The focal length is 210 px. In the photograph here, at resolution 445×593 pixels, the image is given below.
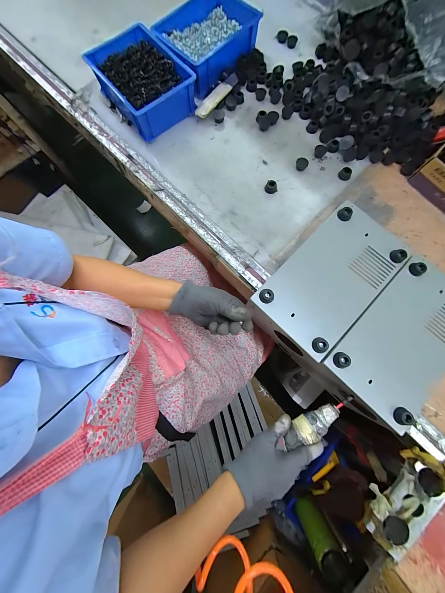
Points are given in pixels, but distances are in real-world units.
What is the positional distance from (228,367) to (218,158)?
443mm

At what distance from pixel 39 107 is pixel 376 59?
1304mm

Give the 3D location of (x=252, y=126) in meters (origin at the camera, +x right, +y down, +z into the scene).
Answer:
(0.065, -0.364, 0.450)

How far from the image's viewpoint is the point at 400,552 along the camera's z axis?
0.995ft

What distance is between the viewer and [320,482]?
0.598 m

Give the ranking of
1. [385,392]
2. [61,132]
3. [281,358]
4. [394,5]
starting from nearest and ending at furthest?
1. [385,392]
2. [394,5]
3. [281,358]
4. [61,132]

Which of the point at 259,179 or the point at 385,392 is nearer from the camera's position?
the point at 385,392

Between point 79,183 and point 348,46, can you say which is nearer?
point 348,46

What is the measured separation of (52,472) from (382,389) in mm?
415

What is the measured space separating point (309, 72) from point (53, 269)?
0.651 metres

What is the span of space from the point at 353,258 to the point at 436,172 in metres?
0.218

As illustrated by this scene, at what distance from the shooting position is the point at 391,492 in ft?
1.052

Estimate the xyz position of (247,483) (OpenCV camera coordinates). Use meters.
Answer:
(0.035, 0.265, 0.297)

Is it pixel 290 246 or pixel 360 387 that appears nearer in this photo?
pixel 360 387

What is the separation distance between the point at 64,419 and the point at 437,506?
0.515 m

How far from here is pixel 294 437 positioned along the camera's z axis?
334 mm

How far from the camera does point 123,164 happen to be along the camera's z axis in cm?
44.1

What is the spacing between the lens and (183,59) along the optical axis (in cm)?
40.5

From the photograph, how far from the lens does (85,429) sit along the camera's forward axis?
0.168 m

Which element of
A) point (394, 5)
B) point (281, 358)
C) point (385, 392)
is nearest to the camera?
point (385, 392)

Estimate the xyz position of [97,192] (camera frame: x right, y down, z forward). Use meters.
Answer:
(-0.690, -0.575, 1.155)

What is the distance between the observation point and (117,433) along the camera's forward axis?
194mm

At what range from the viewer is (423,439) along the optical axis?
328 millimetres
